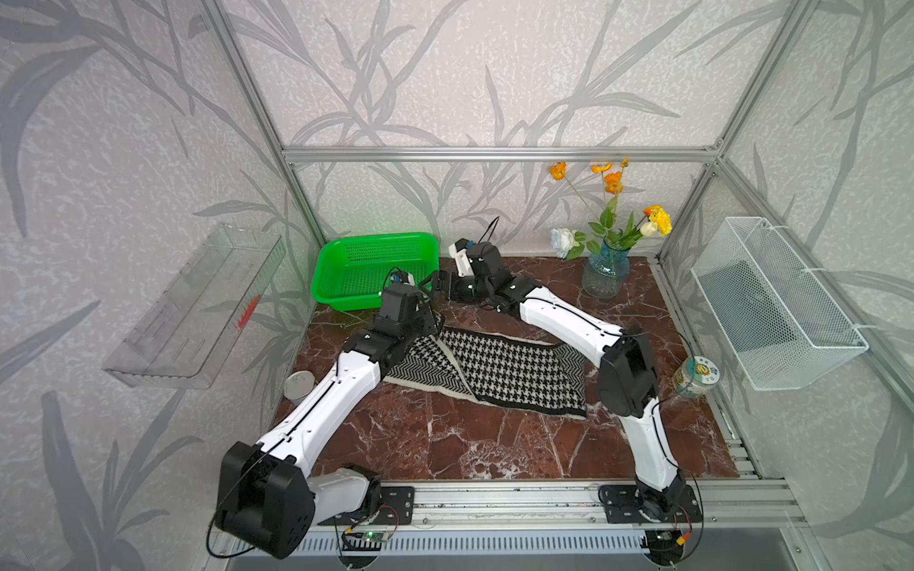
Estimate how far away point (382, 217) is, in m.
1.15
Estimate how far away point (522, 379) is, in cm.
92.8
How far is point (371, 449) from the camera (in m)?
0.83
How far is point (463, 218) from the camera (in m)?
1.16
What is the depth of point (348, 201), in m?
1.10
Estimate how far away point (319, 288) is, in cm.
105.2
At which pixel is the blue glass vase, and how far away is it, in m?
(605, 272), 1.035 m
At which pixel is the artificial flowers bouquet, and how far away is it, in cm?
(610, 227), 94.1 cm
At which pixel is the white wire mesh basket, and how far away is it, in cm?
(736, 271), 94.4 cm
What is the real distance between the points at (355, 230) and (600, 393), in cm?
95.1
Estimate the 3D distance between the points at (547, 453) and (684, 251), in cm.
80.0
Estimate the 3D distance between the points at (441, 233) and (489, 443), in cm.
69.1
